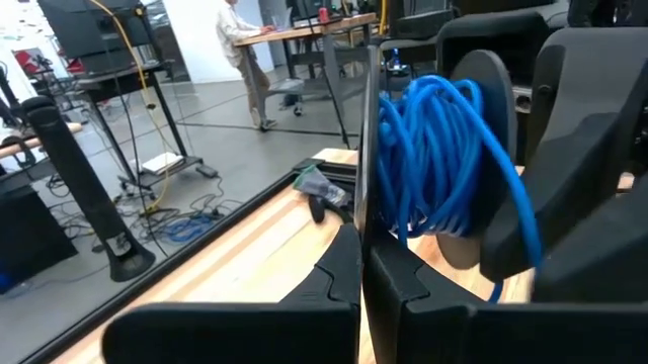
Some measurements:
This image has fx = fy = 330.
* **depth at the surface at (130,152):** 2.95 m
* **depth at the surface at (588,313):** 0.03 m
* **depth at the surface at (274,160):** 2.85 m
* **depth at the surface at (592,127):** 0.09 m
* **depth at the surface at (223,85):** 5.31 m
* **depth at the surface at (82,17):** 2.09 m
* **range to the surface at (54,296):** 1.81 m
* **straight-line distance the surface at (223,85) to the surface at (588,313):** 5.78 m
